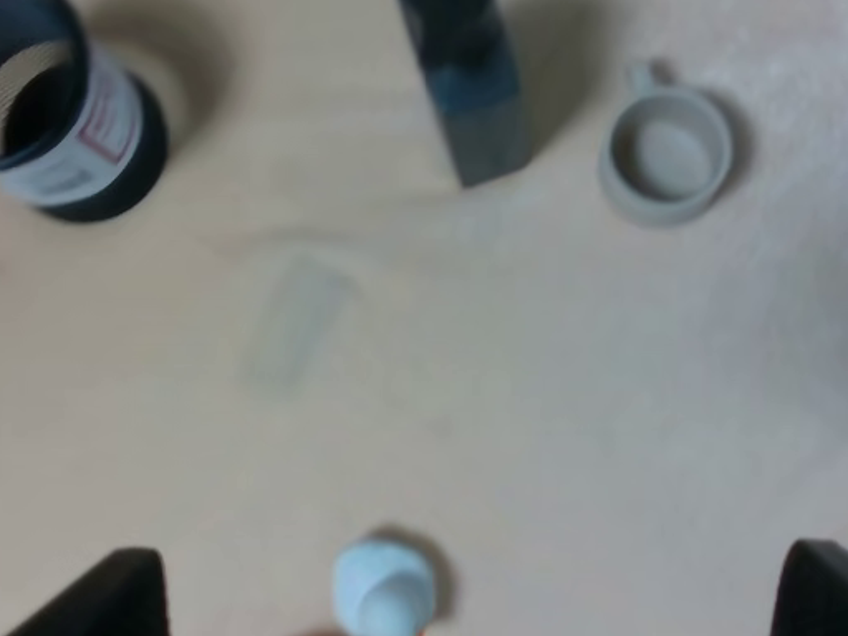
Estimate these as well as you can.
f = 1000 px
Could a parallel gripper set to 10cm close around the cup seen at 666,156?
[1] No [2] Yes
[2] Yes
